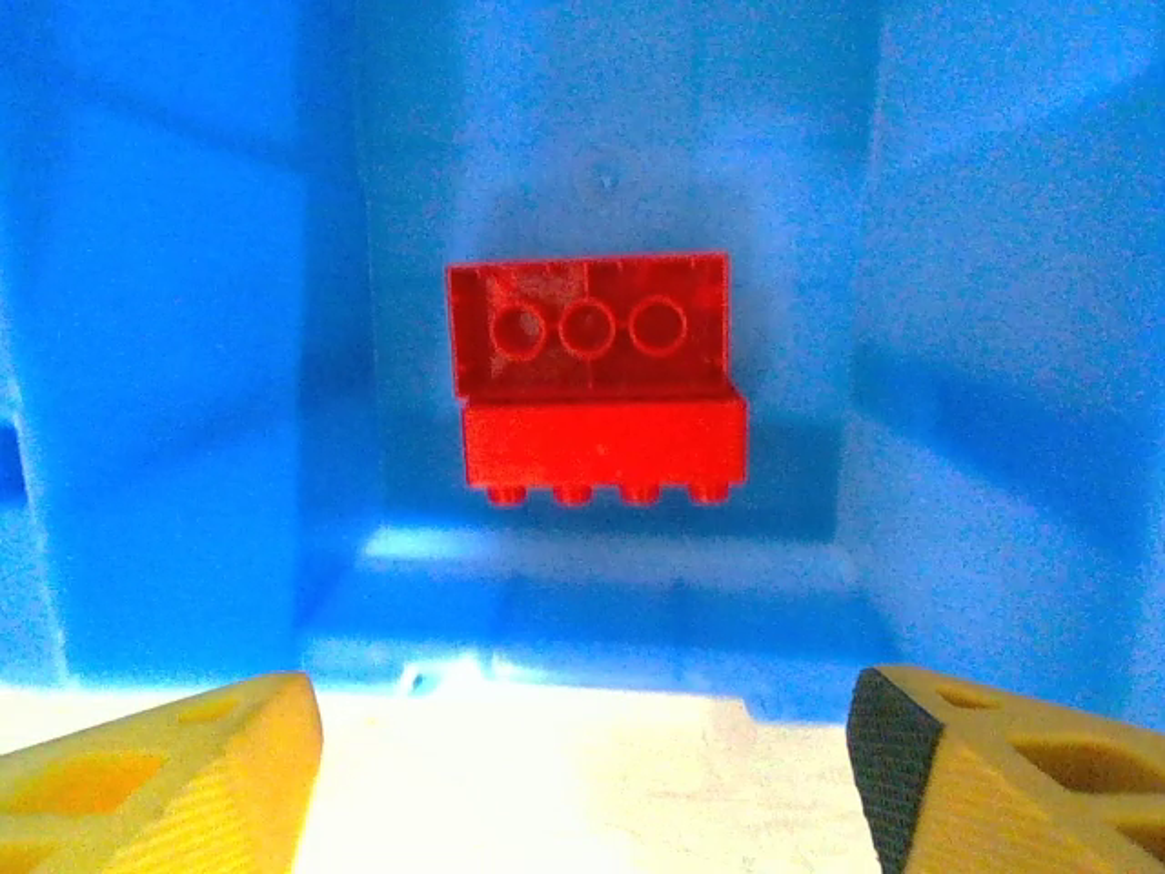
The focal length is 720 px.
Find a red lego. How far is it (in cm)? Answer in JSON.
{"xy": [592, 383], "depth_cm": 16.7}
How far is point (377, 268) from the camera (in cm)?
18.7
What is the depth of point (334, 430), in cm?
17.3
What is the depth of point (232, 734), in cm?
7.2
